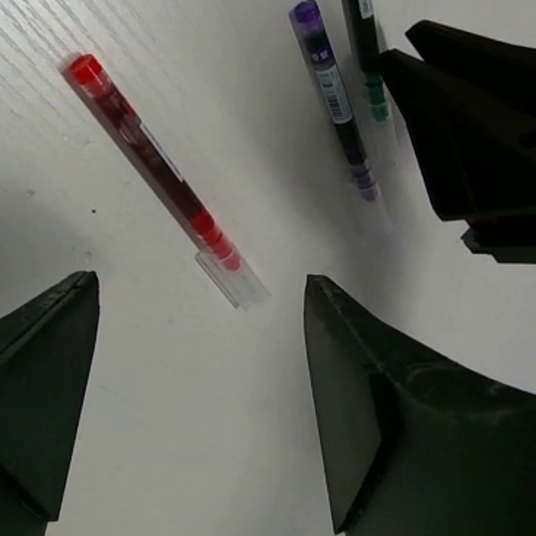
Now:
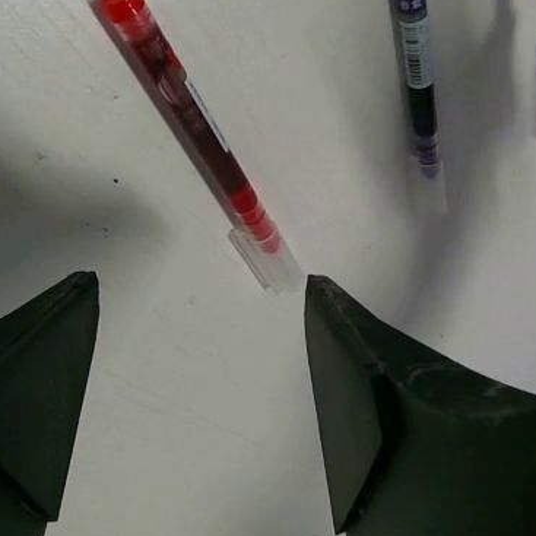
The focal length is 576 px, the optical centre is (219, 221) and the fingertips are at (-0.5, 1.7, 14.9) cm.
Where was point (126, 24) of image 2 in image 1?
[89, 84]
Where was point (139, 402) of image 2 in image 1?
[130, 416]
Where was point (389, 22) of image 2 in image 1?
[306, 71]
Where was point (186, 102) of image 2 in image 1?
[143, 142]
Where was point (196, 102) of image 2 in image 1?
[151, 142]
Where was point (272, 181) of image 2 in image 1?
[226, 208]
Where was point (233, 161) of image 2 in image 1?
[188, 189]
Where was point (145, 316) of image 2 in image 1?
[129, 332]
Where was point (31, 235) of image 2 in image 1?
[27, 259]
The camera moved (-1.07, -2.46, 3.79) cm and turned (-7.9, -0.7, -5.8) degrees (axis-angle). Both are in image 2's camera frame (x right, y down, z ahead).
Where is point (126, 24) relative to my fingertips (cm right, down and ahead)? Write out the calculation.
Match in image 1: (89, 84)
Lens distortion: small
Corrected for the turn = (89, 84) rotated by (7.9, 0.7, 5.8) degrees = (110, -16)
Parallax in y = -16 - 24 = -40 px
Pixels from centre = -16 - 221 = -237 px
Depth = (focal length * move down - pixels from centre * move ahead) / parallax = (576 * (-2.46) - (-237) * 3.79) / (-40) = (-1416.96 - (-898.23)) / (-40) = -518.73 / (-40) = 13.0 cm
Right of the camera = (x - centre x) * depth / focal length = (126 - 219) * 13.0 / 576 = -2.1 cm
Down from the camera = (y - centre y) * depth / focal length = (24 - 221) * 13.0 / 576 = -4.4 cm
Offset = (right, down, depth) - fingertips = (-2.1, -4.4, 13.0) - (-0.5, 1.7, 14.9) = (-1.6, -6.1, -1.9) cm
Would the fingertips close on that exact spot? no
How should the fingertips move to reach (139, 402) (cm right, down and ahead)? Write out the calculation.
Match in image 1: (130, 416)
Lens distortion: small
Corrected for the turn = (130, 416) rotated by (7.9, 0.7, 5.8) degrees = (126, 322)
Parallax in y = 322 - 402 = -80 px
Pixels from centre = 322 - 221 = 101 px
Depth = (focal length * move down - pixels from centre * move ahead) / parallax = (576 * (-2.46) - 101 * 3.79) / (-80) = (-1416.96 - 382.79) / (-80) = -1799.75 / (-80) = 22.5 cm
Right of the camera = (x - centre x) * depth / focal length = (139 - 219) * 22.5 / 576 = -3.1 cm
Down from the camera = (y - centre y) * depth / focal length = (402 - 221) * 22.5 / 576 = 7.1 cm
Offset = (right, down, depth) - fingertips = (-3.1, 7.1, 22.5) - (-0.5, 1.7, 14.9) = (-2.6, 5.4, 7.6) cm
Would the fingertips close on that exact spot? no
